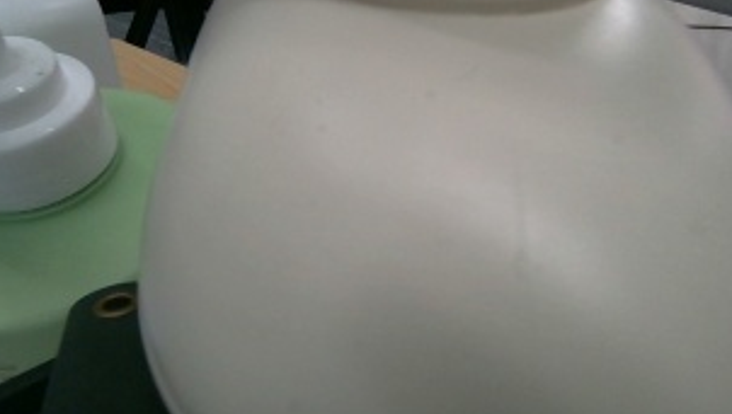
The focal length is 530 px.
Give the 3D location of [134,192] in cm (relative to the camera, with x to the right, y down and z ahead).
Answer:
(-5.5, -0.3, 12.3)

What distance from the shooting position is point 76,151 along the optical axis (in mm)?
111

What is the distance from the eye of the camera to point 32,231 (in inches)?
4.45

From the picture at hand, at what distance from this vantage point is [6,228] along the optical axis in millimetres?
113

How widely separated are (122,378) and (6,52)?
0.242 feet

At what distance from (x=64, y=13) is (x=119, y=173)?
83 mm

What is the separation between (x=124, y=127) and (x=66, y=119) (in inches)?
1.21

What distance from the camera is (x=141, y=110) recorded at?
144 mm

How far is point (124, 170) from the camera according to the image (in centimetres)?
12.6

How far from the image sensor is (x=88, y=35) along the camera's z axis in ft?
0.585

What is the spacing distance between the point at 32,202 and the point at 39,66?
0.029 meters

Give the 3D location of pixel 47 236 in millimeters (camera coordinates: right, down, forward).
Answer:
(-69, 6, 113)

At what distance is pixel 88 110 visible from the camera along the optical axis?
0.366 ft

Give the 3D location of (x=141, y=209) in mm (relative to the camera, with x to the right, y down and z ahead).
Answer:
(-52, 0, 121)

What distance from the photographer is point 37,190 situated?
0.110 meters

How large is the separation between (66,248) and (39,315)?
15mm

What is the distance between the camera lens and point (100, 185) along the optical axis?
4.76 inches
